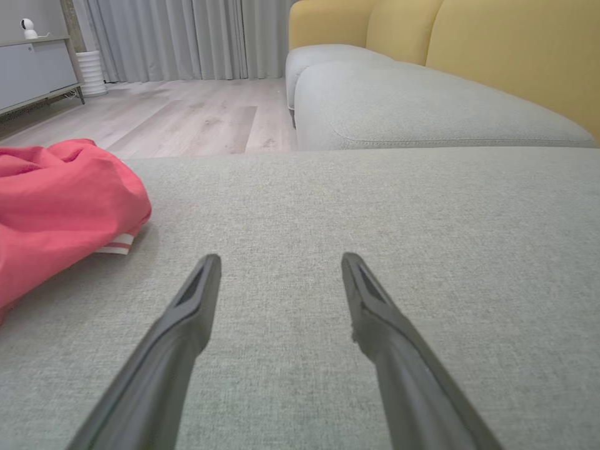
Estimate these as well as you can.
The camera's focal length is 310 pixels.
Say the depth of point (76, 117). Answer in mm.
2059
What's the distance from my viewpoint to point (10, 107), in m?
1.694
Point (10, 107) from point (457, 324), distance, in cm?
249.3
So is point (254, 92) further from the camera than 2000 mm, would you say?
Yes.
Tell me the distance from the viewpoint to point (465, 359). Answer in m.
0.154
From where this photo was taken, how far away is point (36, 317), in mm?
170
